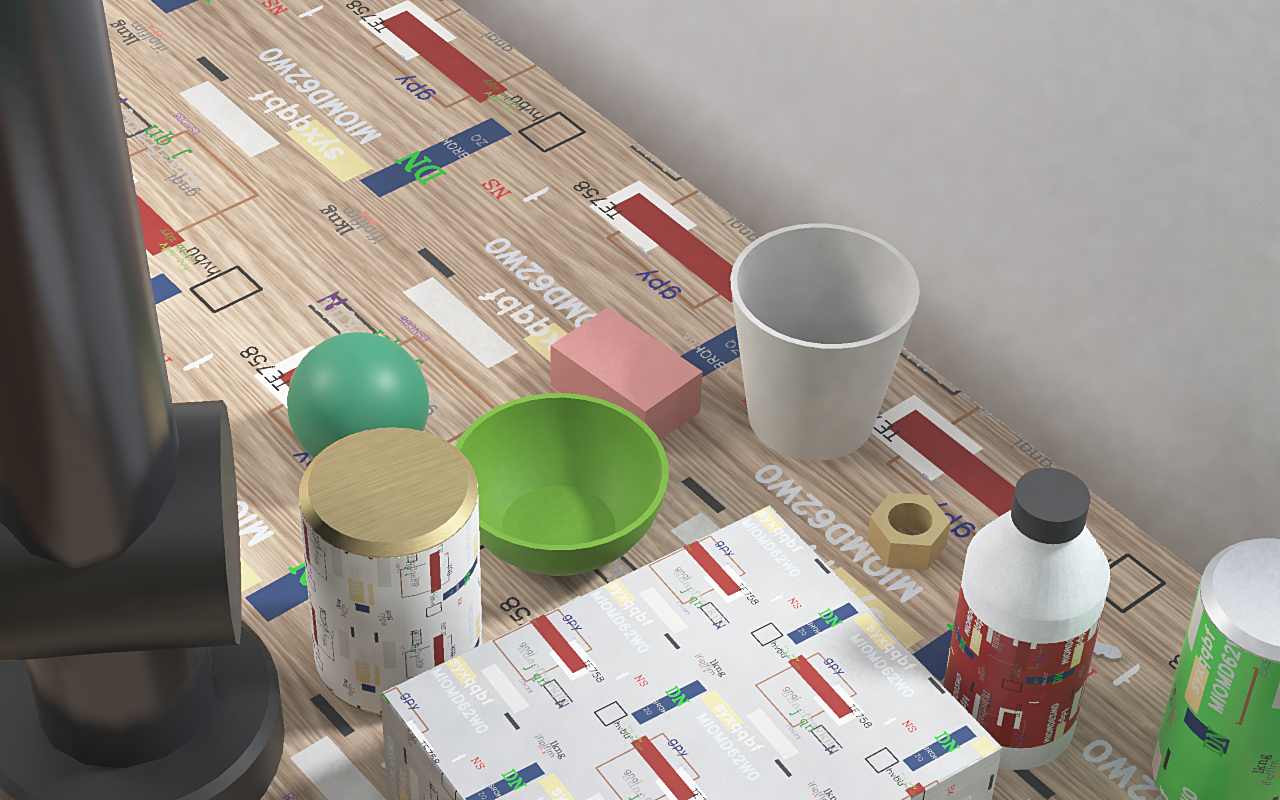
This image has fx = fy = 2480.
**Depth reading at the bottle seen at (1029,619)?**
Depth: 99.9 cm.

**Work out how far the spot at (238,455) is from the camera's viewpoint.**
The depth is 118.9 cm.

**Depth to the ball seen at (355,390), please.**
Maybe 113.7 cm.

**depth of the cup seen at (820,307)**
Estimated at 121.5 cm.

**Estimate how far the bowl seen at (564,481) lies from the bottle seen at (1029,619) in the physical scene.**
My estimate is 26.5 cm.

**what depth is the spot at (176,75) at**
Its depth is about 140.4 cm.

